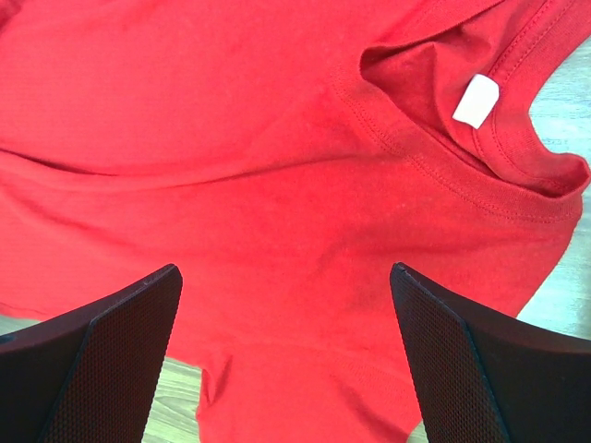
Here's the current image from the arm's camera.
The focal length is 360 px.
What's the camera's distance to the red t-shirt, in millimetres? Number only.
253
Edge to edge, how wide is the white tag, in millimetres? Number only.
16
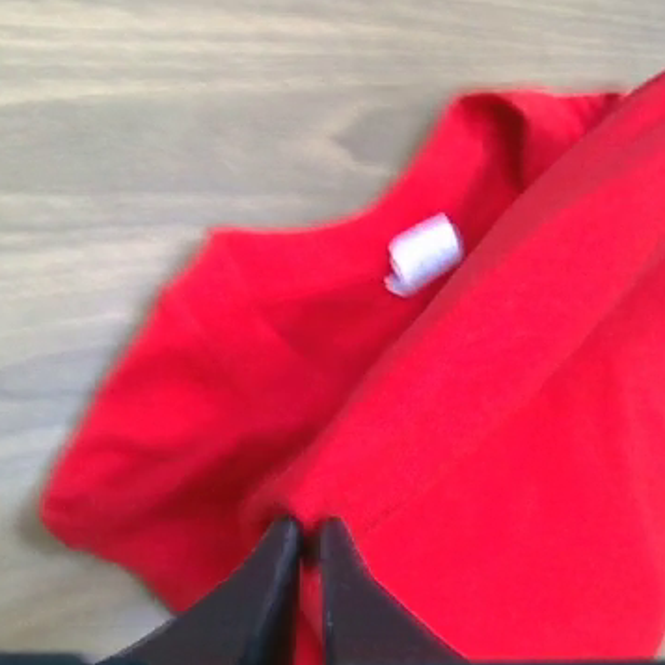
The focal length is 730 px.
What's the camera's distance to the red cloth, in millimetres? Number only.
289
